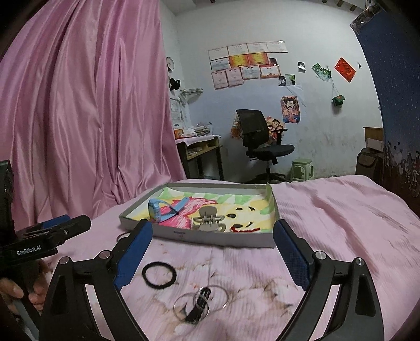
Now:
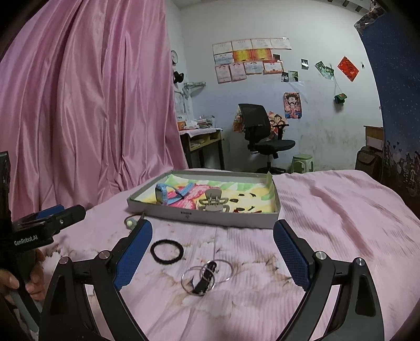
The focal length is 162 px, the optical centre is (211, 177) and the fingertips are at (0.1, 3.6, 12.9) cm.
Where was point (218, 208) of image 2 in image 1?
[213, 228]
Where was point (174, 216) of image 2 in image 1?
[167, 234]
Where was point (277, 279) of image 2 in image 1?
[276, 307]
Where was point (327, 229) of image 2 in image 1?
[331, 245]
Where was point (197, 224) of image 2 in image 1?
[192, 243]
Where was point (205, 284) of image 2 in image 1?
[199, 313]
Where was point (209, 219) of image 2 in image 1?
[204, 239]
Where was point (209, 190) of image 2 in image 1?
[204, 207]
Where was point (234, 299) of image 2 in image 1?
[228, 330]
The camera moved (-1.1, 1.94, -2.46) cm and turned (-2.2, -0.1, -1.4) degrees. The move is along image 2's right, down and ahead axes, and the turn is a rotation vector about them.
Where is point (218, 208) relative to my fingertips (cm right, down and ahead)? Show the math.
Match in image 1: (213, 228)
Lens distortion: too large to triangulate
Depth by eye ≈ 29.6 cm
Right of the camera ≈ 1.4 cm
Down from the camera ≈ 5.9 cm
Offset = (right, down, depth) - fingertips = (1.4, 5.9, 29.6) - (0.1, 3.6, 12.9) = (1.3, 2.3, 16.7) cm
Between the fingers? no
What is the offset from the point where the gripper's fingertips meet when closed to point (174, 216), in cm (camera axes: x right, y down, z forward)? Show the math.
Match in image 1: (167, 234)
Lens distortion: too large to triangulate
Depth by eye ≈ 32.2 cm
Right of the camera ≈ -7.7 cm
Down from the camera ≈ 8.1 cm
Offset = (right, down, depth) - fingertips = (-7.7, 8.1, 32.2) - (0.1, 3.6, 12.9) = (-7.8, 4.5, 19.3) cm
Between the fingers? no
